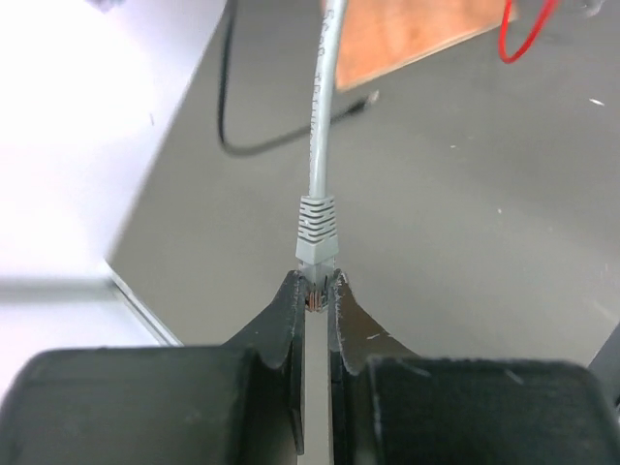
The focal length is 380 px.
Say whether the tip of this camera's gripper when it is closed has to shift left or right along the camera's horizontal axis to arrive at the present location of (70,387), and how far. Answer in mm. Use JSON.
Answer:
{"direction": "left", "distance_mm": 22}

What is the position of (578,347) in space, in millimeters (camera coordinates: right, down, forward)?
(259, 112, 367)

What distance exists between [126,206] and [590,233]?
0.720 m

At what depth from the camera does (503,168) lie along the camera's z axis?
0.418 m

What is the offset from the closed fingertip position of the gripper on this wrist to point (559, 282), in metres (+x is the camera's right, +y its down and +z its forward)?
(0.247, 0.031, 0.231)

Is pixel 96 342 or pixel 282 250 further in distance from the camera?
pixel 96 342

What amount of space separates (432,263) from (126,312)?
59.4cm

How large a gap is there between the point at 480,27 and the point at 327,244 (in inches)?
17.12

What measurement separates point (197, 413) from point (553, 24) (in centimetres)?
52.3

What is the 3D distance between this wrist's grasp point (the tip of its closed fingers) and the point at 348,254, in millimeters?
346

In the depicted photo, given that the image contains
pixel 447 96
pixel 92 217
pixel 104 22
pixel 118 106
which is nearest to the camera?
pixel 447 96

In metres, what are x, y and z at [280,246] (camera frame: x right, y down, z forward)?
(-0.050, 0.019, 0.545)

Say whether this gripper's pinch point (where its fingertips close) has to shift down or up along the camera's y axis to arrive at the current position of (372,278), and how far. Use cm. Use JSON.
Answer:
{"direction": "down", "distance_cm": 3.8}

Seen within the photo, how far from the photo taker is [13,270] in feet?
2.008

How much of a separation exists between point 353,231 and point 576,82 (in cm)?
29.2

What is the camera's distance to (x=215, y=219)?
2.006ft

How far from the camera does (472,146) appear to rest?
0.435 metres

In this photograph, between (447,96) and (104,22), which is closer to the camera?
(447,96)

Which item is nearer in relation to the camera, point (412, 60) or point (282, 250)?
point (412, 60)

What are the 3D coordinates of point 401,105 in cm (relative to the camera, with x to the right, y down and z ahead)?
(11.0, -16.3, 48.1)

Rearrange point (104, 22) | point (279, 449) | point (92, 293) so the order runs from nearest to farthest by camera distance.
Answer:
point (279, 449), point (104, 22), point (92, 293)

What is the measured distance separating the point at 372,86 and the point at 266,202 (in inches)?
8.67

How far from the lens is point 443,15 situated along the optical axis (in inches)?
18.06

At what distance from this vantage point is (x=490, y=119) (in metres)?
0.429

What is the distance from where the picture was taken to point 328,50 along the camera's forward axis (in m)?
0.110

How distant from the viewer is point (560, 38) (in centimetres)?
40.5

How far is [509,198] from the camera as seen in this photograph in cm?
41.2
